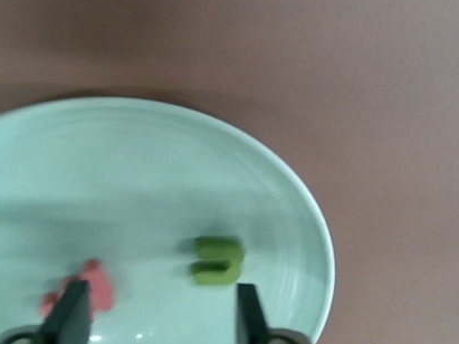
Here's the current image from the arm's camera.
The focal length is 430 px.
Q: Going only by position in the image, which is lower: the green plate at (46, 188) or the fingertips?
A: the fingertips
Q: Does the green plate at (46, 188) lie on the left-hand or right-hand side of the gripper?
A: left
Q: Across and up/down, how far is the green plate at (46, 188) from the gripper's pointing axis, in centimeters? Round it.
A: 5 left, 4 up
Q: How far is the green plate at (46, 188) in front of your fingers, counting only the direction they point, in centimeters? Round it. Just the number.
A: 2
